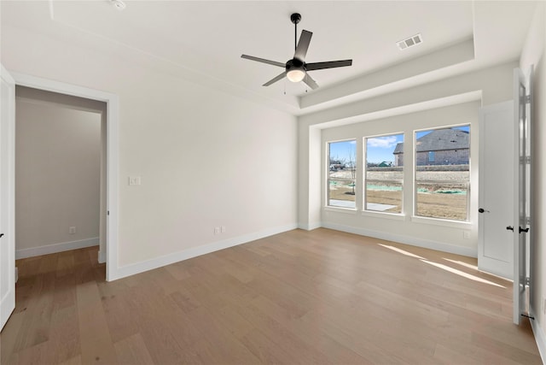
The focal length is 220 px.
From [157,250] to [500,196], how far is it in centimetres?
493

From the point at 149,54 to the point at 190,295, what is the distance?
320 cm

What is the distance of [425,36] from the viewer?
9.66ft

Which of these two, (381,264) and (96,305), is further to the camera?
(381,264)

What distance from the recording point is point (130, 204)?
322 centimetres

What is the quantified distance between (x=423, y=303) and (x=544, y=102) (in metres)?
2.13

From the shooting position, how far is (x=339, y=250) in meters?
4.26

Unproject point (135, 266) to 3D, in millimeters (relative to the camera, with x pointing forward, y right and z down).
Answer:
(3252, -1993, 1209)

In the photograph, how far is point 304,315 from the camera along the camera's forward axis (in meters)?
2.26

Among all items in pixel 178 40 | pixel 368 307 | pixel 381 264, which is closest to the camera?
pixel 368 307

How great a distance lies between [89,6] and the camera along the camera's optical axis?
7.55ft

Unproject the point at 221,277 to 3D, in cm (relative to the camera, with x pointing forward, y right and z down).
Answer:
(314, -72, 132)

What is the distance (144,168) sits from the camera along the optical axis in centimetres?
335

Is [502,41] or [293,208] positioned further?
[293,208]

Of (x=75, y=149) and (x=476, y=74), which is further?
(x=75, y=149)

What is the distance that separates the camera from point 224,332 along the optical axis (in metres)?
2.02

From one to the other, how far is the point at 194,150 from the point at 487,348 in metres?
4.20

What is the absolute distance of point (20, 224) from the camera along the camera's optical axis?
3828 mm

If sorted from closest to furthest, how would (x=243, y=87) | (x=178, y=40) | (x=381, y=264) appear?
(x=178, y=40)
(x=381, y=264)
(x=243, y=87)

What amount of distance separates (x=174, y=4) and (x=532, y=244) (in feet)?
14.1

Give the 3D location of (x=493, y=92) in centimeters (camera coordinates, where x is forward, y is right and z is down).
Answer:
(324, 318, -129)

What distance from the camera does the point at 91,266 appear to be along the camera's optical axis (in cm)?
349

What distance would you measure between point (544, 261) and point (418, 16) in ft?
8.81
